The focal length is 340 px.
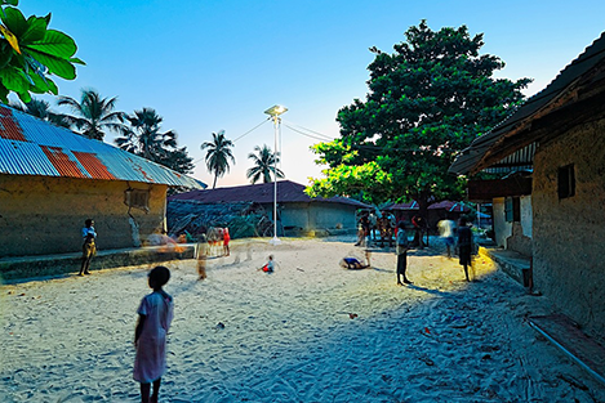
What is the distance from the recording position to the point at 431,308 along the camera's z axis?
7368 millimetres

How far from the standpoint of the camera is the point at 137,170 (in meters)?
14.6

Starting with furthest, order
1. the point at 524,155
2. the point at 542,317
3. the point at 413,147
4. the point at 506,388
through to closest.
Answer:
the point at 413,147, the point at 524,155, the point at 542,317, the point at 506,388

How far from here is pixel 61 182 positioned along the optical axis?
12.2m

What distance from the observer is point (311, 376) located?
4.40 meters

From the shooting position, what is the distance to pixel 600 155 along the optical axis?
4.70 m

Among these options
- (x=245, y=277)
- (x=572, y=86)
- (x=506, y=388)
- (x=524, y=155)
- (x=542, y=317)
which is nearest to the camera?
(x=572, y=86)

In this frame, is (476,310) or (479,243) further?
(479,243)

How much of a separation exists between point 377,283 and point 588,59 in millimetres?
8120

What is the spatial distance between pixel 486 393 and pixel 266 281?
7.28m

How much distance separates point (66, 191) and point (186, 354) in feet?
33.4

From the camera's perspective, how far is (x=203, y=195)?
36.9m

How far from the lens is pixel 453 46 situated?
1925cm

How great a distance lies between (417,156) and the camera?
1686 centimetres

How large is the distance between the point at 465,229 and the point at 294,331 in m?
6.59

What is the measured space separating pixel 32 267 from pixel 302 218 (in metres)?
20.4

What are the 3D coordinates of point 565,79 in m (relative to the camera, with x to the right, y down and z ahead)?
(2.32, -1.08, 2.94)

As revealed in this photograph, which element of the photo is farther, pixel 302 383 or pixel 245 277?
pixel 245 277

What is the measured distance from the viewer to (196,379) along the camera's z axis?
438cm

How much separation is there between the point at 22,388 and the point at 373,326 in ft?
16.8

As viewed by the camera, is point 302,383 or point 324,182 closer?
point 302,383

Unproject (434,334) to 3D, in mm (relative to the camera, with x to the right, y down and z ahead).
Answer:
(2270, 2281, 5872)

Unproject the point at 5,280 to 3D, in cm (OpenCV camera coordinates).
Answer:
(-875, 231, 1017)
